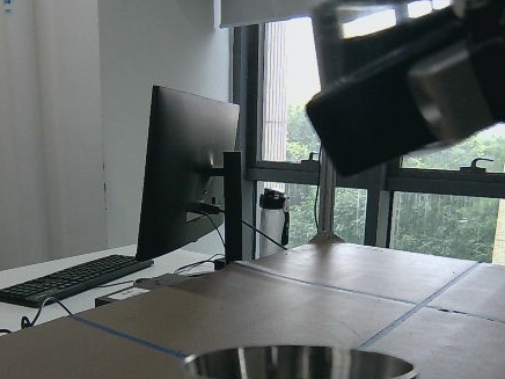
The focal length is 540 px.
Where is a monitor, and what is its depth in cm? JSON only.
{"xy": [191, 125], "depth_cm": 108.8}
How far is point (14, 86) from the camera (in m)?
2.369
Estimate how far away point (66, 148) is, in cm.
246.2
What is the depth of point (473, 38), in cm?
11.0
